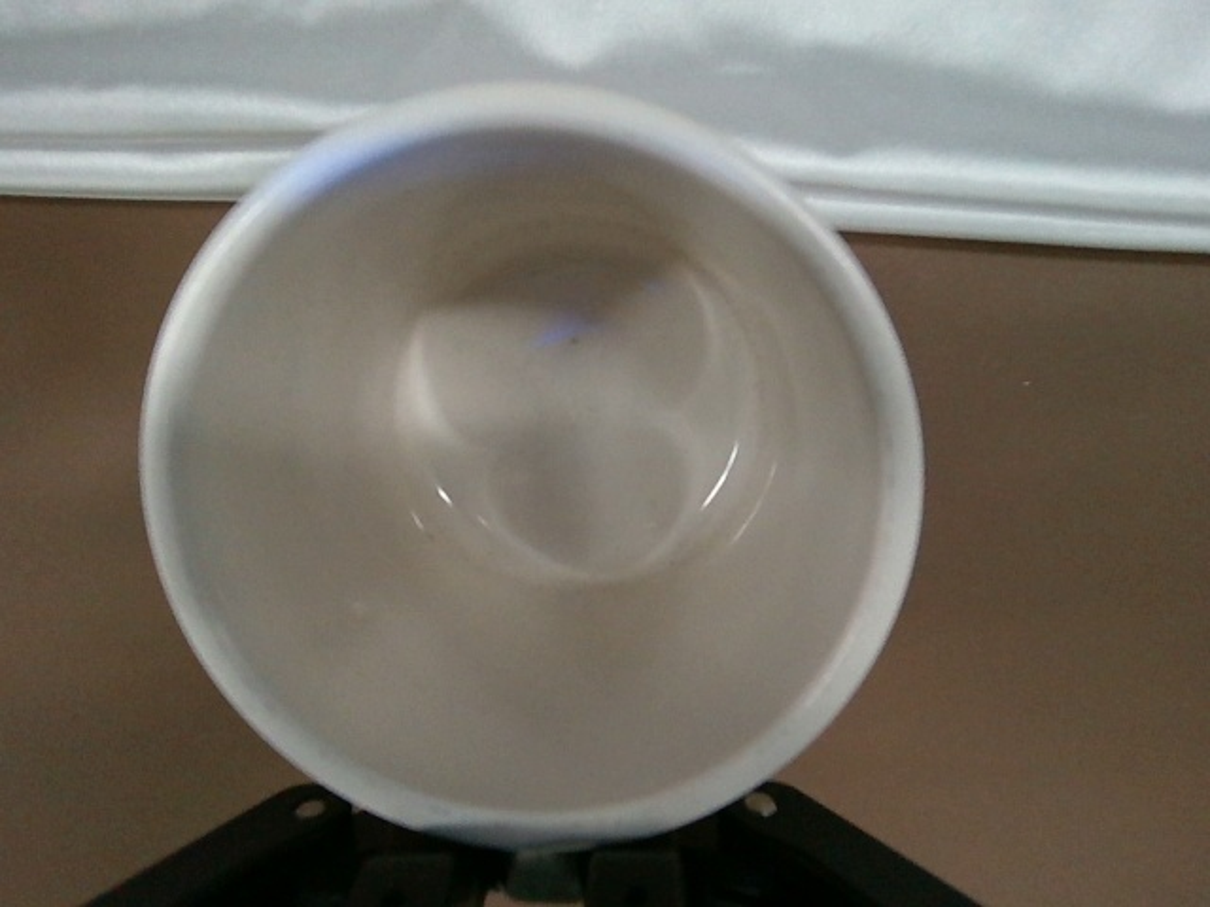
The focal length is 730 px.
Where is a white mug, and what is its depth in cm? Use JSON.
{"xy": [535, 473], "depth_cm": 17.5}
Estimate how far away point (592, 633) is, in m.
0.150
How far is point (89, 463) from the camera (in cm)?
26.5
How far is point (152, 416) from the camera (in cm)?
9.6
